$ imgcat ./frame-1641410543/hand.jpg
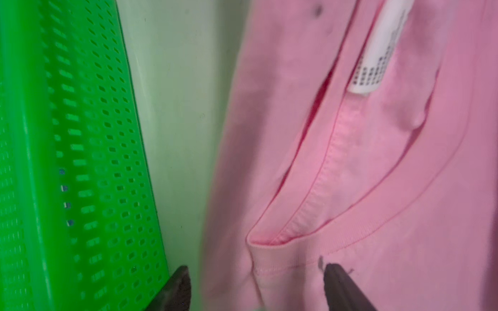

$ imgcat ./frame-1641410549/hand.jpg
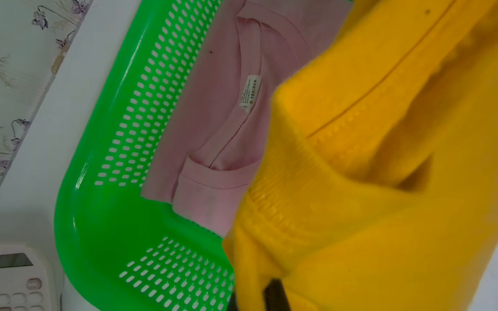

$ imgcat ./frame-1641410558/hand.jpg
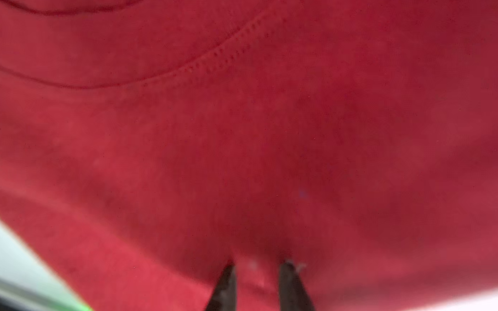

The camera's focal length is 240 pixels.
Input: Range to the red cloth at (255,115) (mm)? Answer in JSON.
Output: {"answer_mm": 83}
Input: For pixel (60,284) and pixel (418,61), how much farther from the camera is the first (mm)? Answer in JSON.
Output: {"answer_mm": 86}
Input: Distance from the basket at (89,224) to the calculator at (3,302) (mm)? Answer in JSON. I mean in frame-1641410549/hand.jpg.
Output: {"answer_mm": 188}
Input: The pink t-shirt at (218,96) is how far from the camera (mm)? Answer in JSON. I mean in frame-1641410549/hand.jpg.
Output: {"answer_mm": 262}
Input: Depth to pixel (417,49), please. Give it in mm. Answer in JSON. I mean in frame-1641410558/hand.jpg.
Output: {"answer_mm": 69}
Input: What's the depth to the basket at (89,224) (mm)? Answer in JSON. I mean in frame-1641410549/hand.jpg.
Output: {"answer_mm": 211}
